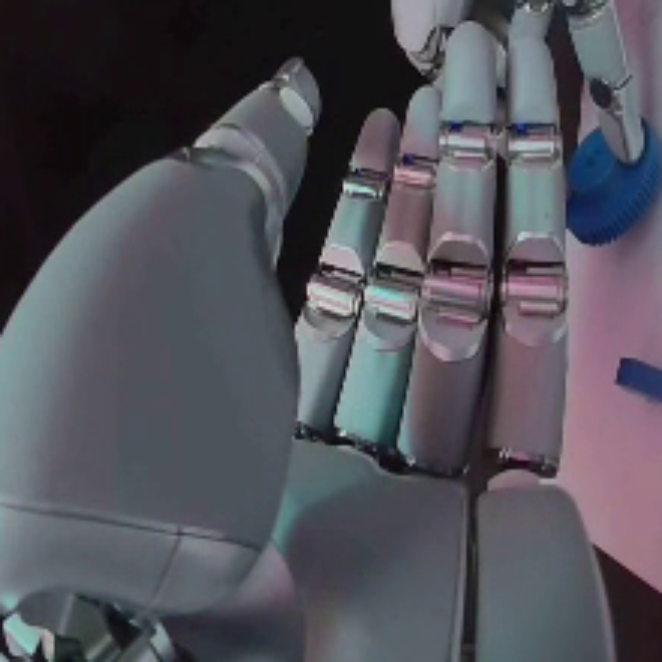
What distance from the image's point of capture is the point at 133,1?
0.593 meters

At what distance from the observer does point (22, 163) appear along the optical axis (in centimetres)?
57.8

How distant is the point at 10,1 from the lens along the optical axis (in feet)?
1.941

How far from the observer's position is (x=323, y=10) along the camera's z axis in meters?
0.589

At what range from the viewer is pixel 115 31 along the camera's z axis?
1.937 ft

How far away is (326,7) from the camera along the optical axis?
58.9 cm

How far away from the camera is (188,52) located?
1.928 ft

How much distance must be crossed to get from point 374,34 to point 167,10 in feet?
1.249

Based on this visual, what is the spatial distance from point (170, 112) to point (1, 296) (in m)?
0.407

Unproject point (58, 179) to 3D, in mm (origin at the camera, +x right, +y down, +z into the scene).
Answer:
(-470, -194, 578)

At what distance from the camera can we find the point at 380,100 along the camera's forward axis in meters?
0.579

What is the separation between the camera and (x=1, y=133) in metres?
0.579

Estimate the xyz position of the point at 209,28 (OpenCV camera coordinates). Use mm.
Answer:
(-201, -411, 590)

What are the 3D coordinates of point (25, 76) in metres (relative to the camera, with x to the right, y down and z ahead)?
(-0.605, -0.382, 0.585)
